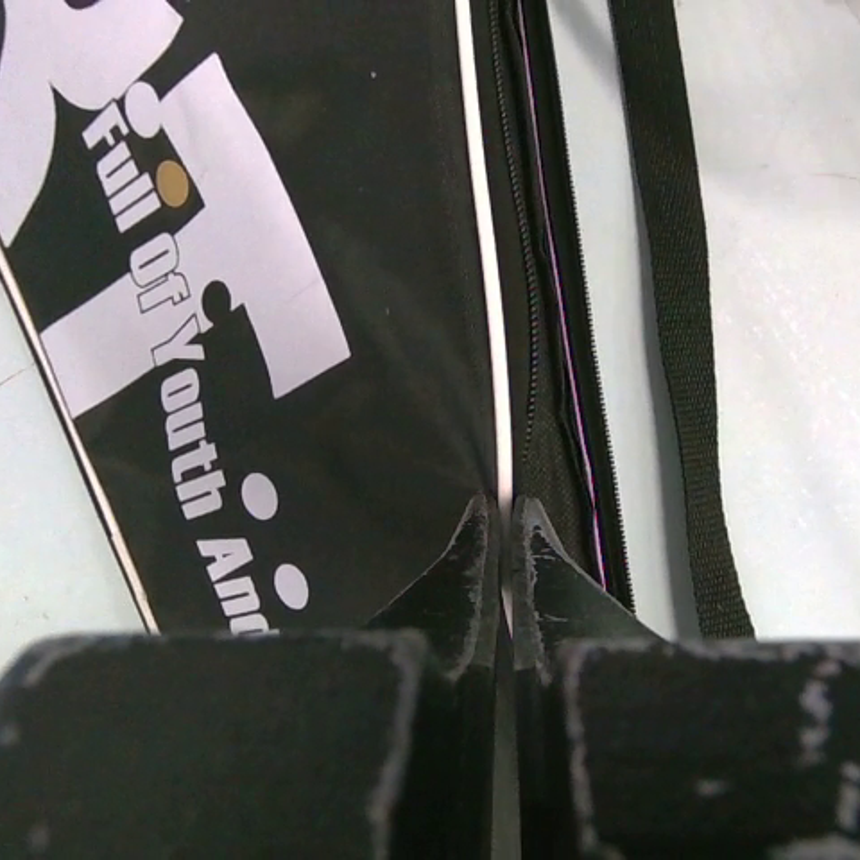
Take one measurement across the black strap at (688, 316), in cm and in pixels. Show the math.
Actual span ≈ 1.5 cm
Edge pixels: (658, 321), (710, 313)
Apparent span = √((710 − 658)² + (321 − 313)²) = 53 px
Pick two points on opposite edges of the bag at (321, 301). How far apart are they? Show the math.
Actual span ≈ 16.8 cm
Edge pixels: (22, 322), (582, 284)
Apparent span = √((582 − 22)² + (322 − 284)²) = 561 px
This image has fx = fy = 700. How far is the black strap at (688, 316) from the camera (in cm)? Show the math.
Depth = focal length × actual span ÷ apparent span = 700 × 1.5 ÷ 53 = 19.8 cm
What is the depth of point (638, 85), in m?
0.20
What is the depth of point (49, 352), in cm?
20.6
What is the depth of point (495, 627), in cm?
8.4
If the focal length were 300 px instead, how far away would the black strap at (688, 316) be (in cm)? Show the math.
Depth = focal length × actual span ÷ apparent span = 300 × 1.5 ÷ 53 = 8.5 cm
